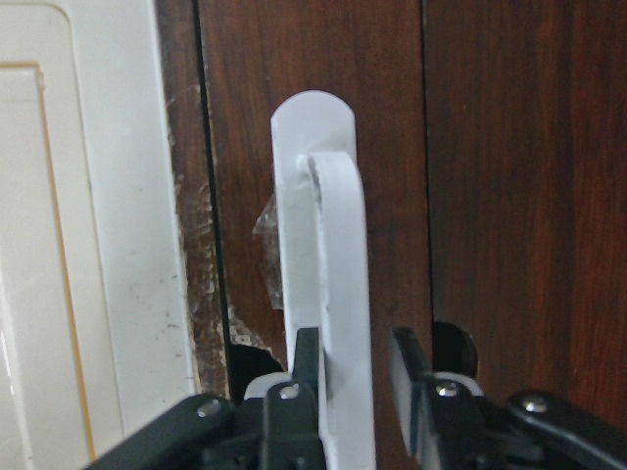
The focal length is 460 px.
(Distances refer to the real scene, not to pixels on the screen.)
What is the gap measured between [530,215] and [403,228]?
0.05 m

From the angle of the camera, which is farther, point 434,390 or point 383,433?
point 383,433

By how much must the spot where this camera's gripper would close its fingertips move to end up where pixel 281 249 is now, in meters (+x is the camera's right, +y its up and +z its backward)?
(-0.025, 0.033, -0.002)

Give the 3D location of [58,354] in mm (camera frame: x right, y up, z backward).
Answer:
(-93, -43, -161)

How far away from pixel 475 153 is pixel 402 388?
9.3 centimetres

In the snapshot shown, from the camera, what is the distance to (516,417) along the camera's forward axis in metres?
0.10

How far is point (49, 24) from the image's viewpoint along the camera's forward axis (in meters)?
0.15

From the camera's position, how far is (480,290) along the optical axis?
0.601 feet

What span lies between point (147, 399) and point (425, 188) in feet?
0.42

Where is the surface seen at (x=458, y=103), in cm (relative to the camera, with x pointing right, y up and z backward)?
(5.2, 4.9, -17.2)

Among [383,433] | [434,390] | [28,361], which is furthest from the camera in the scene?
[383,433]

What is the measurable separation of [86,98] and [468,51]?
136 mm

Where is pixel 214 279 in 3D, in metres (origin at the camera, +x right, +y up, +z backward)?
(-0.038, -0.016, -0.162)

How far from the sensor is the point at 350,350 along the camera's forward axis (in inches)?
5.41

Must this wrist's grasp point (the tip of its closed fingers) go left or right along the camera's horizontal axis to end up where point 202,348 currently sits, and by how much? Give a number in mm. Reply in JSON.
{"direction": "left", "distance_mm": 54}

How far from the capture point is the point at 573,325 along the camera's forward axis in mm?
193

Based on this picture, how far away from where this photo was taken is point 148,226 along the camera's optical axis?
160 mm

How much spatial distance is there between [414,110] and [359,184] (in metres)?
0.05

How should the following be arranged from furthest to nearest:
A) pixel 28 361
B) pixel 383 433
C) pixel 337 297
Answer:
pixel 383 433
pixel 28 361
pixel 337 297

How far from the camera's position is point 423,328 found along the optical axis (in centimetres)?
18.0

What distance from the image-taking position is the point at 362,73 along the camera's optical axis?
0.537ft

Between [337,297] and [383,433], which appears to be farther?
[383,433]

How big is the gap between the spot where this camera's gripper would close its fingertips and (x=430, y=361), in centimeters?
4.2

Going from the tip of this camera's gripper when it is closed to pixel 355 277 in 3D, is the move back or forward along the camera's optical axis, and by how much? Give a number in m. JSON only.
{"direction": "back", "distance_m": 0.023}

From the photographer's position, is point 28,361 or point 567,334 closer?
point 28,361

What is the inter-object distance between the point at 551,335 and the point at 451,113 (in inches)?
4.01

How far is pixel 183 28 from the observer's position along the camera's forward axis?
15.0cm
